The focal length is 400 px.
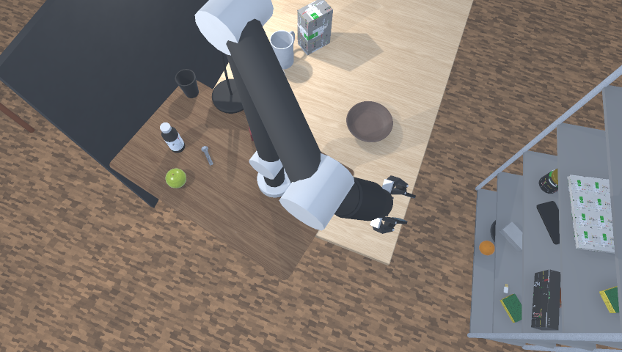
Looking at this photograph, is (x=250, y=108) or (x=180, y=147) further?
(x=180, y=147)

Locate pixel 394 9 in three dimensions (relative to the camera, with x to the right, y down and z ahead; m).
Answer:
(0.320, -0.640, 1.533)

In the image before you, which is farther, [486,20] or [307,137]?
[486,20]

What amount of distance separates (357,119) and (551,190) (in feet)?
2.576

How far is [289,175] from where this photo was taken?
611 millimetres

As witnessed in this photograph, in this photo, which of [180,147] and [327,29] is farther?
[327,29]

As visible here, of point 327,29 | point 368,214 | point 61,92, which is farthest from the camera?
point 327,29

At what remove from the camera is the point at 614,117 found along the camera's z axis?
3.685ft

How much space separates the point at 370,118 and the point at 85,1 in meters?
0.905

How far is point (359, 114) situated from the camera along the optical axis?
1.352 meters

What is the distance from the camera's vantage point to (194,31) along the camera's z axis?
1.704 metres

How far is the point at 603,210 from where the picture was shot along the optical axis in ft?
4.078

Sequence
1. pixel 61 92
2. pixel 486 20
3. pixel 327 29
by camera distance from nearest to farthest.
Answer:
1. pixel 61 92
2. pixel 327 29
3. pixel 486 20

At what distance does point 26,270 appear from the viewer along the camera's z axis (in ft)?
5.939

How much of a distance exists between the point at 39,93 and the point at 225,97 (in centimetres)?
52.2

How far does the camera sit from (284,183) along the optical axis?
1.221 m

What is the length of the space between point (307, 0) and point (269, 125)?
1.115m

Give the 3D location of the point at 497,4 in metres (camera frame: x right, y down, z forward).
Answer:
(1.148, -1.057, 2.455)

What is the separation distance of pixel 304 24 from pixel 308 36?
0.042 meters

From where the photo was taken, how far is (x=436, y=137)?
210.7 centimetres

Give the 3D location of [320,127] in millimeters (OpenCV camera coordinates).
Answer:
(31, -163, 1338)

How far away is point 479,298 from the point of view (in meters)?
1.801

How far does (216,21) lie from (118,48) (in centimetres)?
88.9
